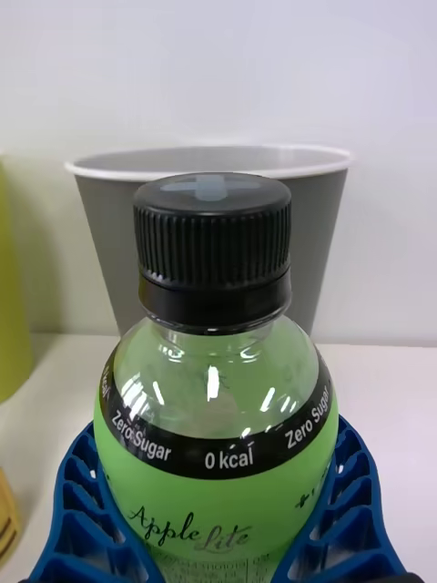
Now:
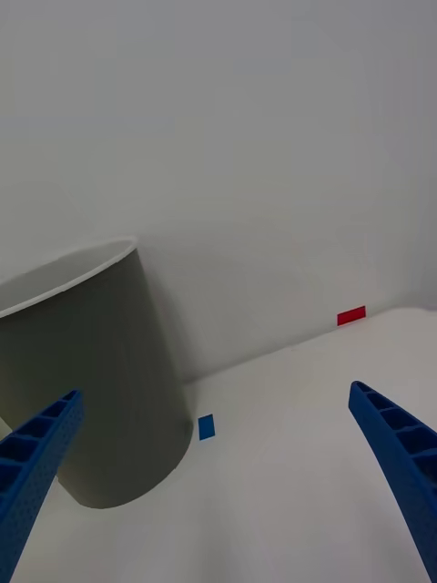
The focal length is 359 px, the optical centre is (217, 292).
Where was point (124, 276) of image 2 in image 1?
[338, 191]
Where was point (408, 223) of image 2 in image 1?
out of view
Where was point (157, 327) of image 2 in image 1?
[323, 271]
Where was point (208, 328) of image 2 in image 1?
[335, 291]
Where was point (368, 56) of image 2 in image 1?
out of view
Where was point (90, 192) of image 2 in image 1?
[286, 76]
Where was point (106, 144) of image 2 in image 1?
[338, 15]
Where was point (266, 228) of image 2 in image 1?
out of view
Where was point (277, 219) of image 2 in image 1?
out of view
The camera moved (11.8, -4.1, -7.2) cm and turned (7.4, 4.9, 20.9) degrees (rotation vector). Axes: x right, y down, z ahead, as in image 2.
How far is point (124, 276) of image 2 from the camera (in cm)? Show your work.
Same point in image 1: (338, 191)
Lens distortion: small
With the camera's turn undone = (338, 191) rotated by (-7.4, -4.9, -20.9) degrees = (269, 211)
Disparity in x = 269 − 124 = 145 px
Pixels from centre = 269 − 217 = 52 px
Depth = (focal length × move right − pixels from centre × move ahead) / disparity = (359 × 11.8 − 52 × (-7.2)) / 145 = (4236.2 − (-374.4)) / 145 = 4610.6 / 145 = 31.8 cm
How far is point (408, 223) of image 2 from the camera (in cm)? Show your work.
Same point in image 1: out of view, so can't triangulate
Depth by eye ≈ 49.0 cm
